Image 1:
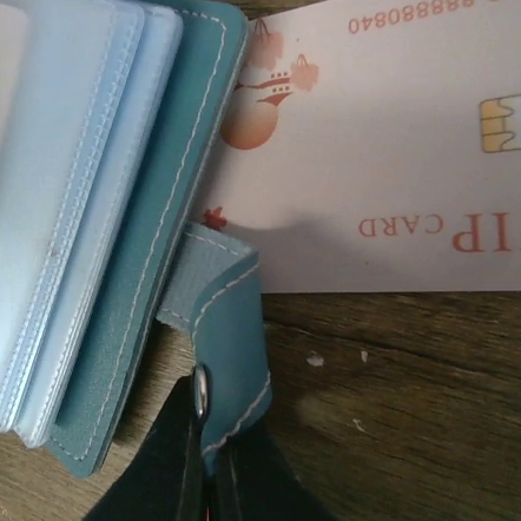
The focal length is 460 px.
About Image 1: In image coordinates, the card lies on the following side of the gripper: right.
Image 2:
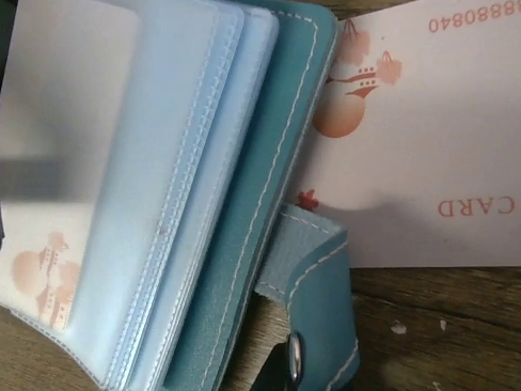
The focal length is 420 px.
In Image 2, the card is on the right.
